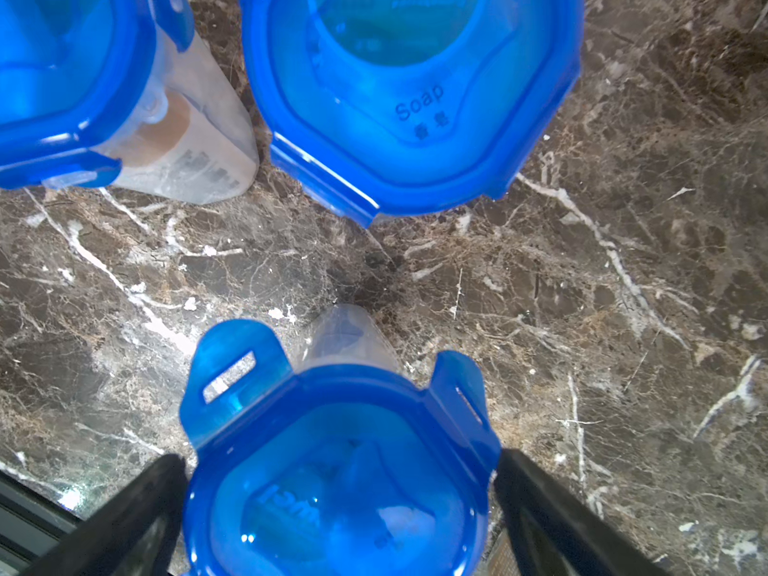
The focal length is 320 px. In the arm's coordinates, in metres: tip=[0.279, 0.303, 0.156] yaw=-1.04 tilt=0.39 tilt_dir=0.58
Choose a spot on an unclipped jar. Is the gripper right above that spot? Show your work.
Unclipped jar: at (340, 509)
Going straight down, the gripper lands at: (342, 469)
Offset right in the picture ≈ 0.000 m
Offset up in the picture ≈ -0.004 m
Picture right, in the arm's axes = (cos(yaw), sin(yaw)) = (cos(-1.04), sin(-1.04)) = (0.506, -0.862)
Picture up, in the arm's axes = (-sin(yaw), cos(yaw)) = (0.862, 0.506)
Move = offset right × picture right + offset up × picture up = 0.000 × (0.506, -0.862) + (-0.004) × (0.862, 0.506) = (-0.003, -0.002) m
New position = tip + move = (0.279, 0.303) + (-0.003, -0.002) = (0.276, 0.301) m
Length of the move = √((-0.003)² + (-0.002)²) = 0.004 m
Lined up (within 0.02 m)? 0.004 < 0.02, so yes
